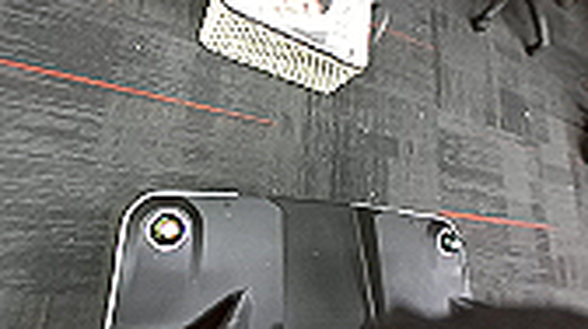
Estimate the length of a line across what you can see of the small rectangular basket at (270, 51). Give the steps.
Physical size: about 37.5 cm
Edges: (203, 19), (339, 84)
Size in the image = sqrt((339 - 203)^2 + (84 - 19)^2) = 151 px
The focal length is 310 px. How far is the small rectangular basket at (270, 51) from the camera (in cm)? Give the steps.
Depth = focal length * physical size / size in the image = 310 * 37.5 / 151 = 77.0 cm
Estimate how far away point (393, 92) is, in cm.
105.8
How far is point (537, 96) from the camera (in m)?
1.470
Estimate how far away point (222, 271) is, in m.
0.446
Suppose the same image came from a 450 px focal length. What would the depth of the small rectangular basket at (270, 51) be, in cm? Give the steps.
Depth = focal length * physical size / size in the image = 450 * 37.5 / 151 = 111.8 cm
